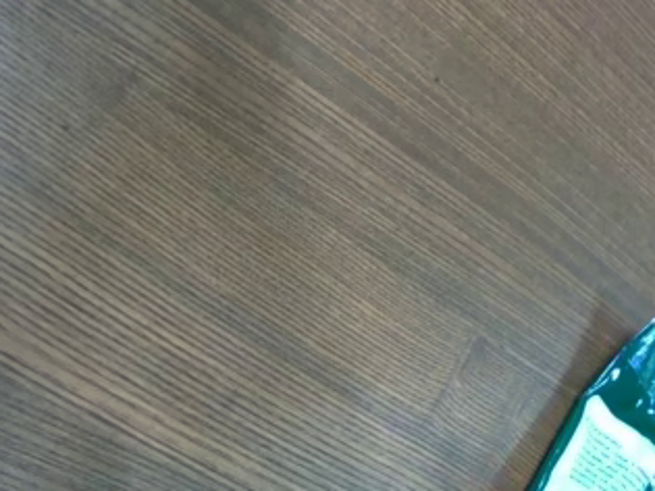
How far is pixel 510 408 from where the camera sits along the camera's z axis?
28.4 centimetres

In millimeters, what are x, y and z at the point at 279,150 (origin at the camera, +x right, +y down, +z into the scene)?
(-17, -34, 247)

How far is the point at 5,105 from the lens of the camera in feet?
0.694

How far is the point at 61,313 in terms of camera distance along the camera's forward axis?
21.5 centimetres

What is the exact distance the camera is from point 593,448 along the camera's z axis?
0.292 metres

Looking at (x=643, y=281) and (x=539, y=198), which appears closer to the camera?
(x=539, y=198)

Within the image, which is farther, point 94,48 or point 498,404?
point 498,404

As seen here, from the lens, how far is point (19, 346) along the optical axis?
8.27 inches

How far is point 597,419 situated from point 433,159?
0.454 feet

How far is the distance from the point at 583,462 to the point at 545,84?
0.547 feet

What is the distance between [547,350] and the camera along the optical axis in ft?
0.965

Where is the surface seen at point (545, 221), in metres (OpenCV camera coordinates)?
(0.096, -0.010, 0.296)

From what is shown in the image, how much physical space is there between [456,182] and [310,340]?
0.089 metres

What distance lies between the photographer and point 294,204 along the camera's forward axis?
0.814 ft

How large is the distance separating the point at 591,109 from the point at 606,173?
30mm

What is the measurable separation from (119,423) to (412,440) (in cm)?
11.3

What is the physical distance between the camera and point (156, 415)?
0.226 meters

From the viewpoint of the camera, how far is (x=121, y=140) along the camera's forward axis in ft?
0.738

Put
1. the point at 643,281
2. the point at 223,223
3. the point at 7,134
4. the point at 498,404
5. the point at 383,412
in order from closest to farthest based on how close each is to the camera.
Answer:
the point at 7,134, the point at 223,223, the point at 383,412, the point at 498,404, the point at 643,281

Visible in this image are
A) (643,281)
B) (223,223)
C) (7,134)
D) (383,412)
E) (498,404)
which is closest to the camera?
(7,134)

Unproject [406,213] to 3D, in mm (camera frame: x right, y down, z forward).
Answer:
(31, -12, 267)

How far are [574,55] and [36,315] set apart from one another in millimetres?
248

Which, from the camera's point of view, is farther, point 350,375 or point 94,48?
point 350,375
